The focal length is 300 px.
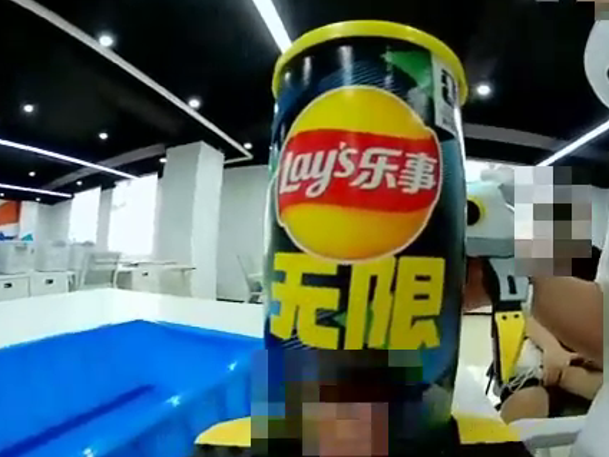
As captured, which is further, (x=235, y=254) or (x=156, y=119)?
(x=235, y=254)

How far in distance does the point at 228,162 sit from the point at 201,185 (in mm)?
1147

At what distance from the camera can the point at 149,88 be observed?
3013 mm

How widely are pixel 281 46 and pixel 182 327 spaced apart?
7.942 ft

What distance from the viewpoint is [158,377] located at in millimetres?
249

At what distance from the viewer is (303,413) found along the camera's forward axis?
0.066 m

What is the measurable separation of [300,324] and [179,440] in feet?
0.332

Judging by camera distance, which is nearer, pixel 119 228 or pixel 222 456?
pixel 222 456

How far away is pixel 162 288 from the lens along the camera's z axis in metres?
3.108

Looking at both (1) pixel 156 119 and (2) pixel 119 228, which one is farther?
(2) pixel 119 228

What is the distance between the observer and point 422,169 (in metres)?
0.067

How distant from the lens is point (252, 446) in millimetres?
71

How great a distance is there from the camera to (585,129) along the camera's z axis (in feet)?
8.297

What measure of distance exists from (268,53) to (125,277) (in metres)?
2.486

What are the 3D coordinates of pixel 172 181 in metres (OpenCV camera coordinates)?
(-2.004, -0.759, 4.240)

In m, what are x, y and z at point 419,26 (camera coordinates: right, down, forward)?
(0.849, -1.760, 2.007)

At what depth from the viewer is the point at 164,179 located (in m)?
4.290

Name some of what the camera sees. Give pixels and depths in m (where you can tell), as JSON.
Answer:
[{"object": "yellow lid", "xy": [371, 30], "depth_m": 0.069}, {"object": "blue plastic box", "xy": [76, 420]}]
